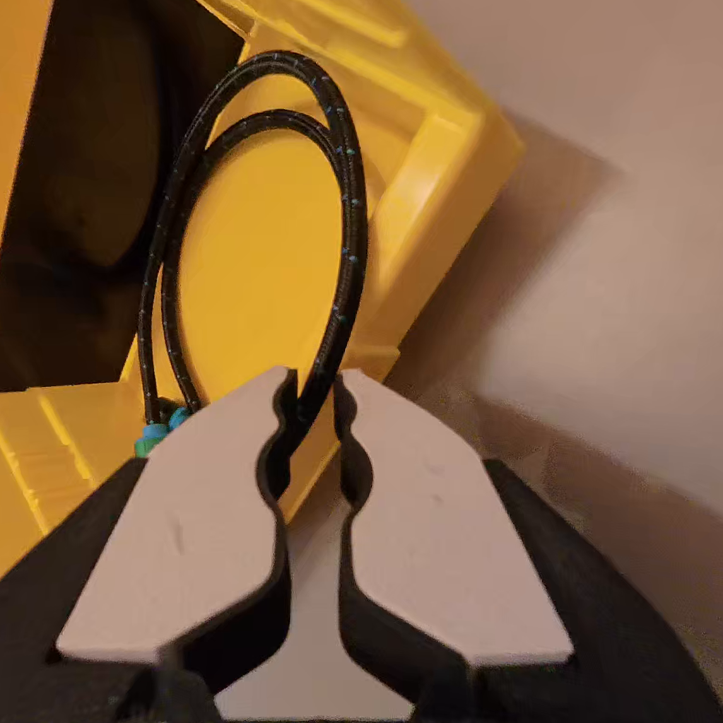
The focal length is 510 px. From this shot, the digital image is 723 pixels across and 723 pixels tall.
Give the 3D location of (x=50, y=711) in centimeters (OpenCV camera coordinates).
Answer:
(-3.5, 3.9, 5.0)

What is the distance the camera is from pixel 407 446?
0.098 meters

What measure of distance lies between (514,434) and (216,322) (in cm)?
14.5

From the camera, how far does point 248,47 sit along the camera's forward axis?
22.5 centimetres

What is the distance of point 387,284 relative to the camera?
134 millimetres

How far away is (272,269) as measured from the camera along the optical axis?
0.715 ft

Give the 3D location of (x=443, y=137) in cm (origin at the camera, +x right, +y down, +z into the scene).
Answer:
(1.8, -5.0, 12.3)

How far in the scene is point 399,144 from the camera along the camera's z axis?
18.0cm

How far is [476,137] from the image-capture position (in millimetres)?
120

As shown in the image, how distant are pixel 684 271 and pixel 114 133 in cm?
20.9

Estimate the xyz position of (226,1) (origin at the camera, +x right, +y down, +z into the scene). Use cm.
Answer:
(-4.5, -11.5, 17.5)

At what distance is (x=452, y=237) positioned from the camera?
141 millimetres

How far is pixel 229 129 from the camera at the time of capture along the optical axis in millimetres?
219

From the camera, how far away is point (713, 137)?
14.0 centimetres
